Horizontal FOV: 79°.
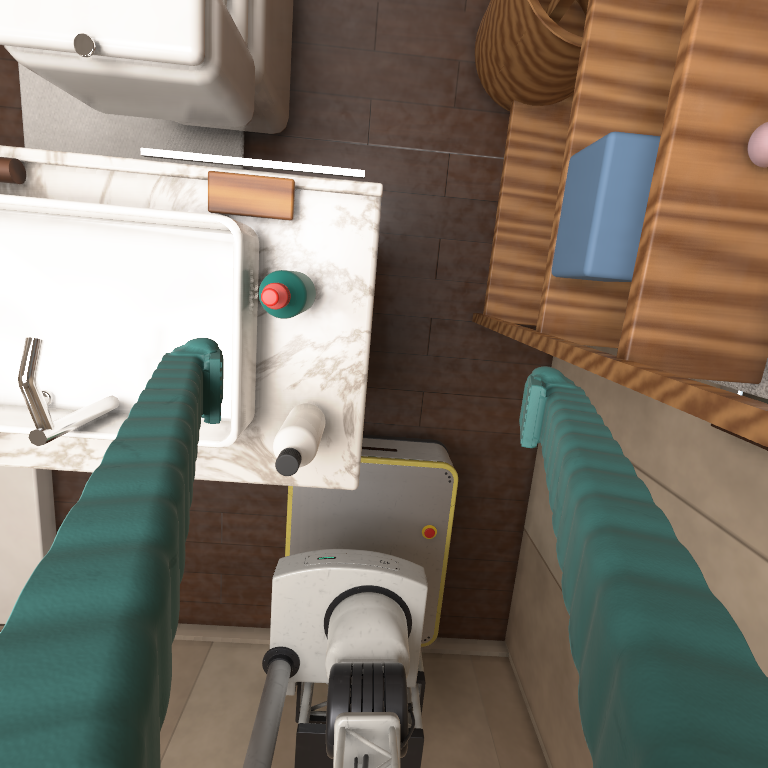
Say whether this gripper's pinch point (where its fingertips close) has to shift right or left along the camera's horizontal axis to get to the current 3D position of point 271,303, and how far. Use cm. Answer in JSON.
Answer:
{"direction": "left", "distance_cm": 13.3}

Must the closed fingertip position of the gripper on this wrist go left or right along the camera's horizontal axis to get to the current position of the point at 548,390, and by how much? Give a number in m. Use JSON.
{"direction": "right", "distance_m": 0.103}

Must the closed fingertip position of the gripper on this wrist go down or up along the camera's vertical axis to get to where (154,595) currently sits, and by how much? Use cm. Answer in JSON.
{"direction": "down", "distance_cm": 3.4}

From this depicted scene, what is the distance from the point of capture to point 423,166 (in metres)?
1.469

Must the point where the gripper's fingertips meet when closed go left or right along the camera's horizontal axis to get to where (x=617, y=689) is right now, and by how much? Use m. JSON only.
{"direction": "right", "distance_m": 0.043}

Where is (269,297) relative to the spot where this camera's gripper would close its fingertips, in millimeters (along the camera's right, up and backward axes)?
(-135, 109, -265)

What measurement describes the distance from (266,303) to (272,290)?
18 millimetres

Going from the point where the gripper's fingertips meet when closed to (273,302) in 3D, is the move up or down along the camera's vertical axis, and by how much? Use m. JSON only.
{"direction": "up", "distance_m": 0.103}

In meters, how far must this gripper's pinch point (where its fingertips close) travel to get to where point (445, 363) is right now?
1.331

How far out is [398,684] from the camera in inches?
33.32

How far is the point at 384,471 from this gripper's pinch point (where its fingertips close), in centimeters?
112.4

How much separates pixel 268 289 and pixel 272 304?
1.9 centimetres

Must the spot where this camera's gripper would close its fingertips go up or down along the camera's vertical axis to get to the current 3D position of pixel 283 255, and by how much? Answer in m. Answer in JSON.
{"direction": "up", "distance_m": 0.211}

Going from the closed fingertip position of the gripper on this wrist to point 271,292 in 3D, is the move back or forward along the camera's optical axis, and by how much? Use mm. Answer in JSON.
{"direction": "forward", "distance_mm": 263}

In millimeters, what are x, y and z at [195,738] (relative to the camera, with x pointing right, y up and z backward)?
(-572, -1076, -1403)

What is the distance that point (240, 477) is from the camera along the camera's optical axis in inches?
32.84

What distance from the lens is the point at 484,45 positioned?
1303 millimetres

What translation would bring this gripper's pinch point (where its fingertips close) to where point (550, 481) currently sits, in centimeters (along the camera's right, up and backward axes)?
(7.7, -3.9, 10.5)

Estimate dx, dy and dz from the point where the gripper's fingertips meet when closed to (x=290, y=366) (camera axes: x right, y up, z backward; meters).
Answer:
(-0.154, 0.032, -0.489)

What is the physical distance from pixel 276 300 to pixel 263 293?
1.8 cm
